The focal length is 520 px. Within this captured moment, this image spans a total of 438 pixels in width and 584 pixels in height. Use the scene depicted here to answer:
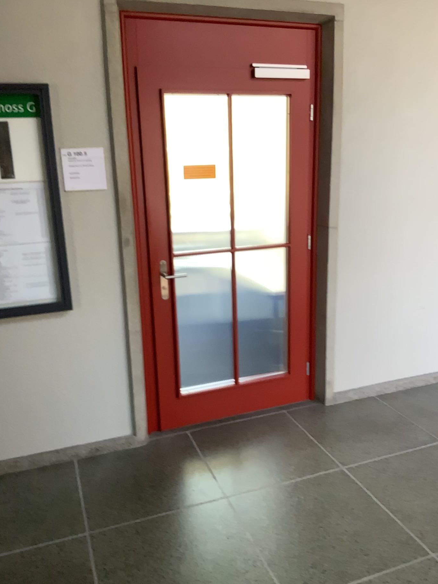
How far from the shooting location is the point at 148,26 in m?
2.66

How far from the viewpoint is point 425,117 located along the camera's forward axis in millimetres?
3291

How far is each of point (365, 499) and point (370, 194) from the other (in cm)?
183

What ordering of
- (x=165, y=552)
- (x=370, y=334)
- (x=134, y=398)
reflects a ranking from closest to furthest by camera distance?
(x=165, y=552)
(x=134, y=398)
(x=370, y=334)

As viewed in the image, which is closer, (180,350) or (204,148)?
(204,148)

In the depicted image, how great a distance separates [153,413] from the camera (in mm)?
3157

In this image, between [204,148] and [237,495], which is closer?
[237,495]

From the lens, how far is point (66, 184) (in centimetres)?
263

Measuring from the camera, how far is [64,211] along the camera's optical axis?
2.66 m

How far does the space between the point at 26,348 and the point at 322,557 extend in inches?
69.8

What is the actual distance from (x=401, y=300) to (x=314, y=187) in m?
1.03

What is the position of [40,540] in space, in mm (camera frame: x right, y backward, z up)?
(-792, -2303, -1103)

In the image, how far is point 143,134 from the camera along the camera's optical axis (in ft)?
8.98

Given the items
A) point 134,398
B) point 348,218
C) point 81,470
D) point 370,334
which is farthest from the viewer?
point 370,334

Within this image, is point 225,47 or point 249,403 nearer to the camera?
point 225,47

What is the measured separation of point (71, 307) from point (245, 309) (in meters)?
1.05

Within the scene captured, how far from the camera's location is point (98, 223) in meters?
2.74

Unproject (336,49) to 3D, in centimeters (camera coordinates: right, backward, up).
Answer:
(68, -296, 140)

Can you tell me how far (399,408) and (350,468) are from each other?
793 millimetres

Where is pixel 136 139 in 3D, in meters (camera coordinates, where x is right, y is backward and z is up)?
(-0.43, -2.71, 0.81)

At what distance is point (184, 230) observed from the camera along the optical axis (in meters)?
2.97

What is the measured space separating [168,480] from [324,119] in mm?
2242

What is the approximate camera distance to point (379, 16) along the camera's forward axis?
3.03 metres
